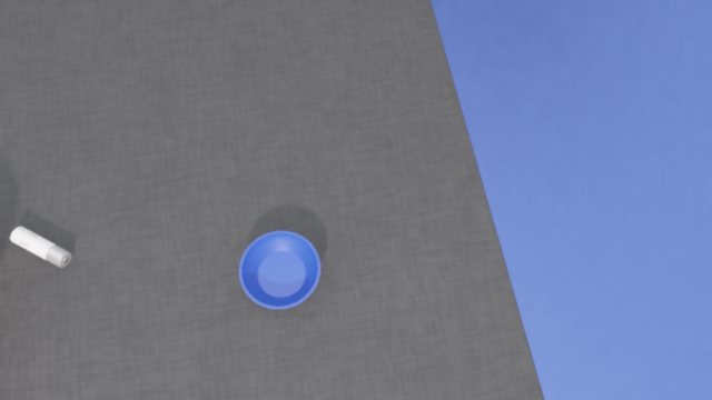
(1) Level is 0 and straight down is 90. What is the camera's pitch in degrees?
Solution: 67 degrees
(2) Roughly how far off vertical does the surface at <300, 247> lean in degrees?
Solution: 39 degrees
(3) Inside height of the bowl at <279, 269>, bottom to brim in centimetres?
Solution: 1.8 centimeters
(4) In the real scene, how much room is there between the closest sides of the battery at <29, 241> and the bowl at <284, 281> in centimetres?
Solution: 18.7 centimeters
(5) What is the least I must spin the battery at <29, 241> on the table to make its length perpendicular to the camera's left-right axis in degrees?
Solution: 64 degrees
